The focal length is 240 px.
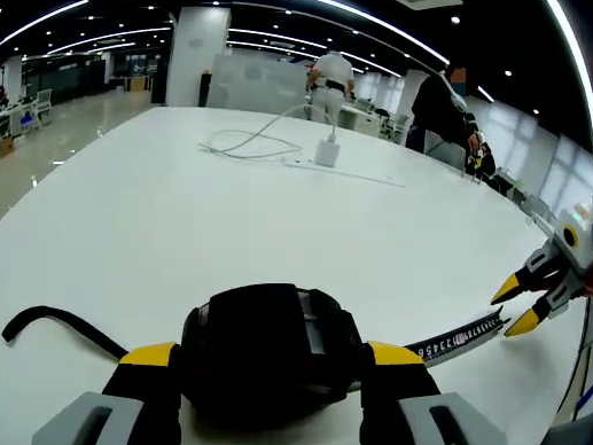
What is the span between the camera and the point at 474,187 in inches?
38.03

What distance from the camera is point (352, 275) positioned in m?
0.24

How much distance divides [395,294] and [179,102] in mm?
4708

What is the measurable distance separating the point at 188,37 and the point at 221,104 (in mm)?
3811

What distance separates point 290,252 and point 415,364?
178mm

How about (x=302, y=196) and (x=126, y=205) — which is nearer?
(x=126, y=205)

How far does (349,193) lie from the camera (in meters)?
0.41

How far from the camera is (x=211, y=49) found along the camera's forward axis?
3318mm

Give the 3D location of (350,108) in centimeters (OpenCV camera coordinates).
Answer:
(69.7, -144.5, 279.2)

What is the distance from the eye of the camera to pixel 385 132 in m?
4.49

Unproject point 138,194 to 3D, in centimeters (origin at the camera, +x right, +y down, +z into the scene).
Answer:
(-20.7, -4.0, 27.0)

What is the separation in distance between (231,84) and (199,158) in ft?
2.33

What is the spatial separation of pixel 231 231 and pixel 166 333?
0.13 metres

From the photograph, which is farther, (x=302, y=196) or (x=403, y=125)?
(x=403, y=125)

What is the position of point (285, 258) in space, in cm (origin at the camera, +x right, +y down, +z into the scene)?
(-1.1, 3.6, 23.8)

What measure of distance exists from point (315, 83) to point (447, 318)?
2828 millimetres

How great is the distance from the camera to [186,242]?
0.22 metres

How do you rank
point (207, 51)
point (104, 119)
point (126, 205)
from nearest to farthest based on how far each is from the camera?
point (126, 205), point (104, 119), point (207, 51)

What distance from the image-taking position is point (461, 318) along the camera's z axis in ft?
0.71

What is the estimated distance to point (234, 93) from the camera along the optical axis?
926mm

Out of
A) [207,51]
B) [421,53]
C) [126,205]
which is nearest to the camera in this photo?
[126,205]

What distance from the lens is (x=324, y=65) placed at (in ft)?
7.58

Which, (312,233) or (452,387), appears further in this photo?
(312,233)
